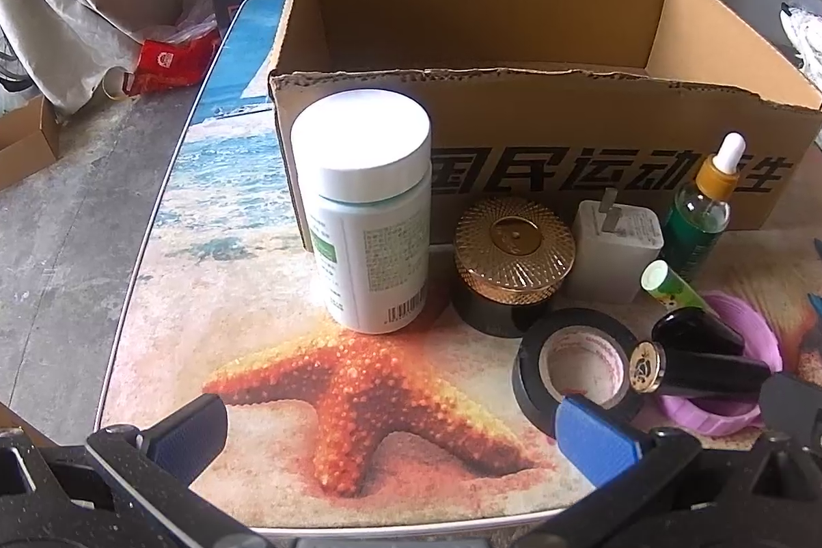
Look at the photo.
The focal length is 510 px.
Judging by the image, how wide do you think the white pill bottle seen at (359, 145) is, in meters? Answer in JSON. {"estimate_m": 0.051}
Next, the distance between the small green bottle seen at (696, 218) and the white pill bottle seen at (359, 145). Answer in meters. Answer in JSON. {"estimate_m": 0.184}
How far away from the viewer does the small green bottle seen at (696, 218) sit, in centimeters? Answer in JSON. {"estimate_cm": 23.7}
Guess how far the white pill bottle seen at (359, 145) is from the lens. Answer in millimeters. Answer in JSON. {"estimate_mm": 183}
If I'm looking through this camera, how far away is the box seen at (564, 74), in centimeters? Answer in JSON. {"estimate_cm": 20.4}
